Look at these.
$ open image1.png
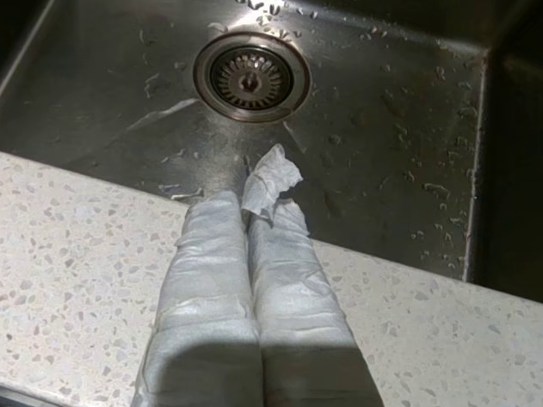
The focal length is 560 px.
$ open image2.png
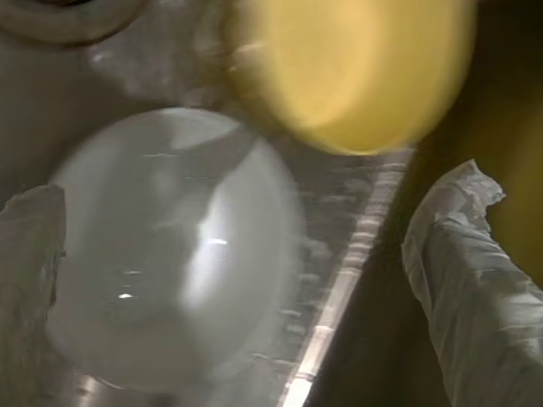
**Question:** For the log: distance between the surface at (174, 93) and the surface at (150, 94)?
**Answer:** 1.3 centimeters

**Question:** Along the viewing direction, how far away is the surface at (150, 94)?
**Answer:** 28.0 centimeters

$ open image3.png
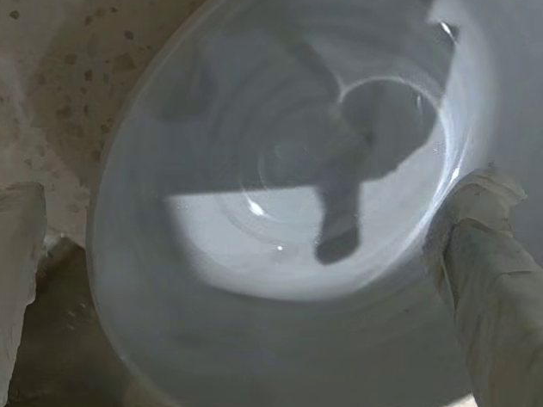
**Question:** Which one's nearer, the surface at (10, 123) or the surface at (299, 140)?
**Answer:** the surface at (10, 123)

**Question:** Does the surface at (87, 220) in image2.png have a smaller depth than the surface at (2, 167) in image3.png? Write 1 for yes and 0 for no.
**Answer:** 0

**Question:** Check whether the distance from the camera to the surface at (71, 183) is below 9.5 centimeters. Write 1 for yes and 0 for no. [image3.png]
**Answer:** 0

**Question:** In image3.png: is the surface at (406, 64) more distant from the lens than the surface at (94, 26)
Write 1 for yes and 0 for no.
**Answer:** 1

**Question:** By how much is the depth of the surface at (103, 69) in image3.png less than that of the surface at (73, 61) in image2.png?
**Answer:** 11.8 centimeters

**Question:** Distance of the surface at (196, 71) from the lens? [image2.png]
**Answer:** 29.3 centimeters

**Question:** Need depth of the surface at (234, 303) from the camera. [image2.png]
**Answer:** 31.1 centimeters

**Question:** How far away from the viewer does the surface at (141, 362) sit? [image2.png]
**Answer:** 28.2 centimeters

